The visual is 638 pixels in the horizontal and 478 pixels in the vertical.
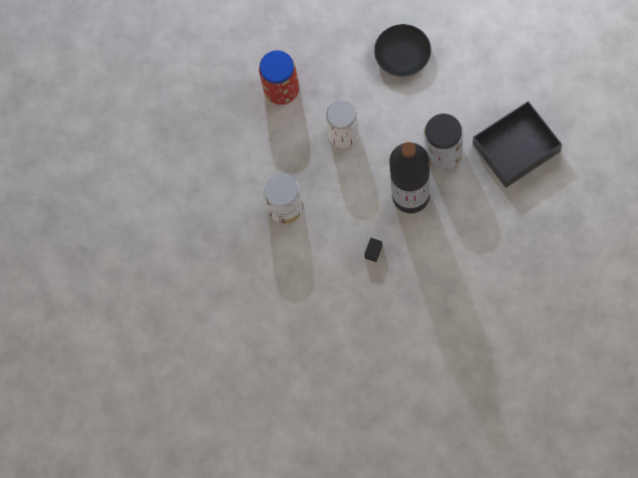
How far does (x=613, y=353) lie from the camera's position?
3819mm

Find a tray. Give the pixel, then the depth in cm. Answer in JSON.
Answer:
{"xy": [516, 143], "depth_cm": 398.1}

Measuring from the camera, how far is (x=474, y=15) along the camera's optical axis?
4090 mm

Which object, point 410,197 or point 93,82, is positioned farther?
point 93,82

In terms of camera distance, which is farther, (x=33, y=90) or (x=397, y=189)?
(x=33, y=90)

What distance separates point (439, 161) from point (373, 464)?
2.333 ft

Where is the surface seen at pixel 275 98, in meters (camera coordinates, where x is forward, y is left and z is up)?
(4.012, 0.102, 0.332)

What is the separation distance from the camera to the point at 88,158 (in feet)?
13.271

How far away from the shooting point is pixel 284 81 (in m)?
3.932

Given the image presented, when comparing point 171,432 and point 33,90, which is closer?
point 171,432

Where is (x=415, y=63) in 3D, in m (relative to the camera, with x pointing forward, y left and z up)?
(4.058, -0.229, 0.418)

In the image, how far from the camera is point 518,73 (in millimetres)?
4038

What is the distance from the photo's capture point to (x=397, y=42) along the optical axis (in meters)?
4.078

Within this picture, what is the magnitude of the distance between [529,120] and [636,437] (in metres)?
0.781

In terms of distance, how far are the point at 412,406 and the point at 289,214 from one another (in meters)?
0.520

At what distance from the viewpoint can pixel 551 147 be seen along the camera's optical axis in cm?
397.2

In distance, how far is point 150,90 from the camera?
4.088m

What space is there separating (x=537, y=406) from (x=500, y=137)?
64.3 cm
